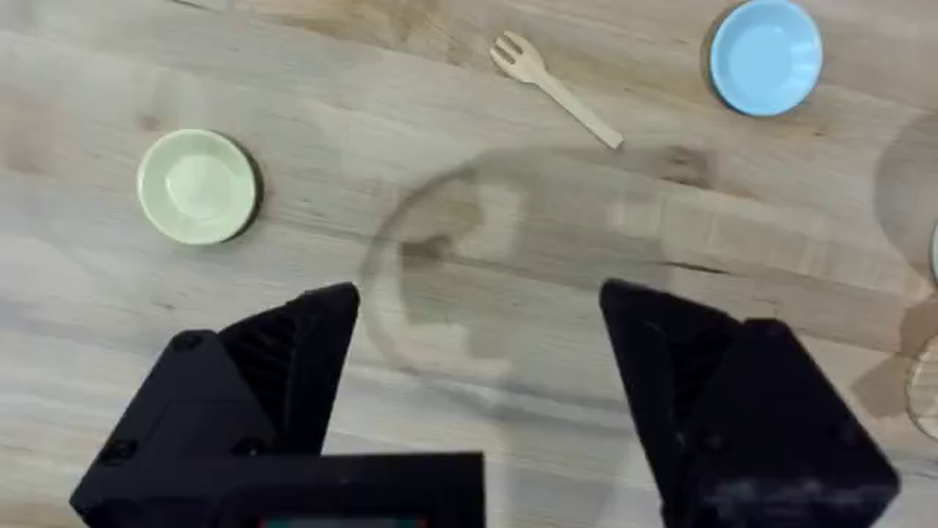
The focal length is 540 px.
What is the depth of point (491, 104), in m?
0.383
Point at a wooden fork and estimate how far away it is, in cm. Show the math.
Location: (554, 90)
Opposite edges: (496, 38), (600, 141)
Apparent span = sqrt((600 - 496)^2 + (141 - 38)^2) = 146 px
Actual span ≈ 10.3 cm
Depth = focal length * actual span / apparent span = 540 * 10.3 / 146 = 38.1 cm
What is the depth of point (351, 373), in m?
0.401
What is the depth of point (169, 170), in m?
0.374
